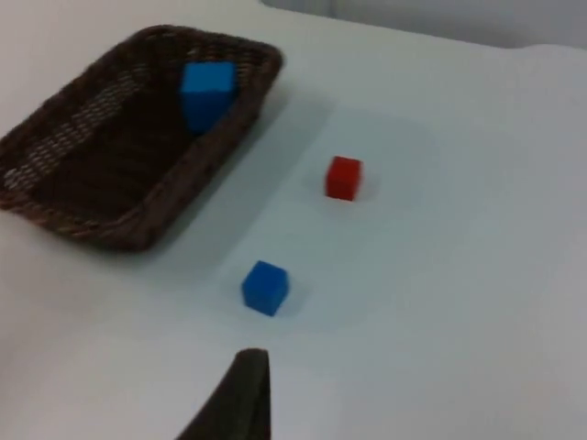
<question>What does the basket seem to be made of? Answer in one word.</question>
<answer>Wicker</answer>
<question>Tell me if the basket at (101, 229) is nearer to the camera than 1 metre.</question>
<answer>yep</answer>
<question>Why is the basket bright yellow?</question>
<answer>The basket isn't yellow; it's dark brown.</answer>
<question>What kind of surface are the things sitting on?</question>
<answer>They are on a plain, smooth white surface.</answer>
